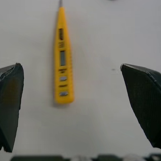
Let me know the depth of the tester pen seen at (x=63, y=60). Give it in inches. 5.6 in
how wide would u say the tester pen seen at (x=63, y=60) is
Give it in inches. 0.7 in
